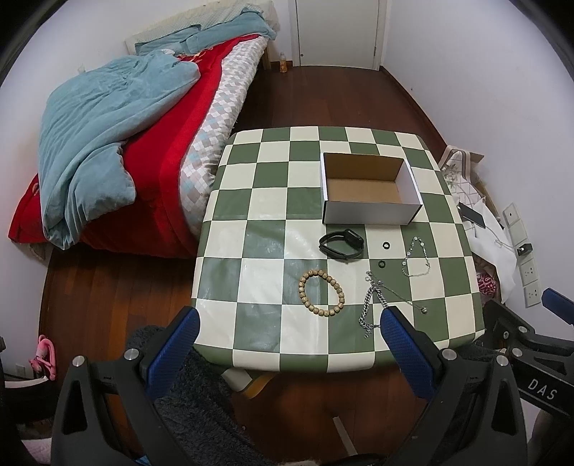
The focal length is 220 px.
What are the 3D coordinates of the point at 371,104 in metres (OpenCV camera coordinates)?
(0.641, -1.078, 1.368)

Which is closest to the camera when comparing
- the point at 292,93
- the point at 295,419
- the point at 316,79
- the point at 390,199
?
the point at 390,199

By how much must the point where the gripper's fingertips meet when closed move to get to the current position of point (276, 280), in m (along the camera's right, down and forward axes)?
(-0.021, 0.029, 0.242)

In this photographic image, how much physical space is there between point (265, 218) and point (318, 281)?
162 mm

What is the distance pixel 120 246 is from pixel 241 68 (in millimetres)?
987

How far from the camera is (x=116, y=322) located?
772 millimetres

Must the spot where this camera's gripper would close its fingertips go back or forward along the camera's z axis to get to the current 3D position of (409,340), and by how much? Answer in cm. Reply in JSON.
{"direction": "back", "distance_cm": 5.4}

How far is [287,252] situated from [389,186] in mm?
272

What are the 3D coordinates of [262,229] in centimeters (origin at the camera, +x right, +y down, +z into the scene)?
(-5.0, -2.6, 41.7)

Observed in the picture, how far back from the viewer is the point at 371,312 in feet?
1.106

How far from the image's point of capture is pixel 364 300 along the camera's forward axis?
34.6 centimetres

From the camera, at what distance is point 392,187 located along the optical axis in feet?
1.454

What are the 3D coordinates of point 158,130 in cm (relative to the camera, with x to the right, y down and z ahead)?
(-40.5, -35.1, 53.2)

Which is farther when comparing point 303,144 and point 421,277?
point 303,144

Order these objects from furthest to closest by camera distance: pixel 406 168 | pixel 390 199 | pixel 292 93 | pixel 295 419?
pixel 292 93
pixel 295 419
pixel 390 199
pixel 406 168

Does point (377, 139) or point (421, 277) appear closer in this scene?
point (421, 277)

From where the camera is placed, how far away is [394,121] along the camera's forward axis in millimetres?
1262

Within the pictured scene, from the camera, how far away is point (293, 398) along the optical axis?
2.073 feet

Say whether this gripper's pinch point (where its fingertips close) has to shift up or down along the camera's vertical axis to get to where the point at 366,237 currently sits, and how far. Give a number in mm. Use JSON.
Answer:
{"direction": "up", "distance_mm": 47}

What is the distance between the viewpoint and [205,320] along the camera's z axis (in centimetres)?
34.6

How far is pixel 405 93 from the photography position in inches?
53.97

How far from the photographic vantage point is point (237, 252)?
15.74 inches

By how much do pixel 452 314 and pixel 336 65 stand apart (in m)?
2.513

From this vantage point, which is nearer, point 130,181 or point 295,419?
point 130,181

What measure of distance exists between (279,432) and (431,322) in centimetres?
65.8

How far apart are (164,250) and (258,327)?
473mm

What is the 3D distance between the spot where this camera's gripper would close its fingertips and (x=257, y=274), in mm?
255
